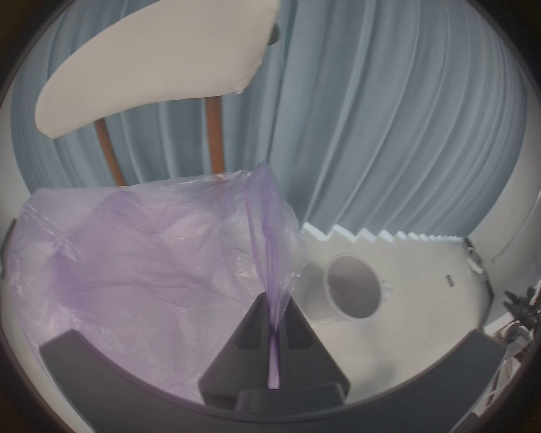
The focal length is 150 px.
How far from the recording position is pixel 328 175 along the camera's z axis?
0.630 metres

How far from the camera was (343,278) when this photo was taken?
529 millimetres

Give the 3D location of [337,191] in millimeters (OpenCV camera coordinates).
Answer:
(315, -119, 638)

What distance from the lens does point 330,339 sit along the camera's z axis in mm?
450

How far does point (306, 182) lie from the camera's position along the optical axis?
1.902 ft

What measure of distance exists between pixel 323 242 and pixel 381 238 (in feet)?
1.652

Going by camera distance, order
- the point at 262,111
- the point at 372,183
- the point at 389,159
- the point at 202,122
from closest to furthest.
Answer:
the point at 262,111 < the point at 202,122 < the point at 389,159 < the point at 372,183

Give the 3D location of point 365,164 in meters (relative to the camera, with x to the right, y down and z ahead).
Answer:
(0.382, -0.207, 0.498)

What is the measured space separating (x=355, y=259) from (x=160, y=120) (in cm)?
83.2

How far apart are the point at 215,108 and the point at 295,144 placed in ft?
1.198

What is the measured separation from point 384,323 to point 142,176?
1314mm

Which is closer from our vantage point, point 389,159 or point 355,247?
point 389,159

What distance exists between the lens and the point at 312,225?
83.5 centimetres

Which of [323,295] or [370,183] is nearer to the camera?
[323,295]

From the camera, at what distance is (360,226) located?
76.4 centimetres

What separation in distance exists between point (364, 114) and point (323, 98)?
174 mm

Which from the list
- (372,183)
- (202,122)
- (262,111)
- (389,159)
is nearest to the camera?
(262,111)

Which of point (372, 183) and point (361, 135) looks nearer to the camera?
point (361, 135)

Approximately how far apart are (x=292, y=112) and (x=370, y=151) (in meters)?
0.330

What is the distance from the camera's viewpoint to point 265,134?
0.415 m

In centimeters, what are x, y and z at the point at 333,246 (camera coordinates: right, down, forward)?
(37.0, 17.0, 79.3)

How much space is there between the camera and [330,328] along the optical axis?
18.96 inches

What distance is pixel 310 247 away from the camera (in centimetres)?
77.0
